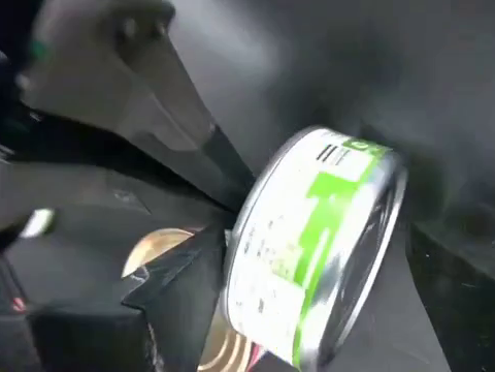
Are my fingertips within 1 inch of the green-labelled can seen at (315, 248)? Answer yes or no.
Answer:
Yes.
